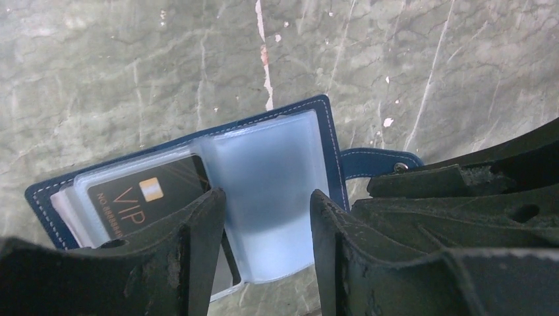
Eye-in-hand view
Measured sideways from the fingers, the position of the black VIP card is 6.3cm to the left.
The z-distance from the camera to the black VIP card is 14.0cm.
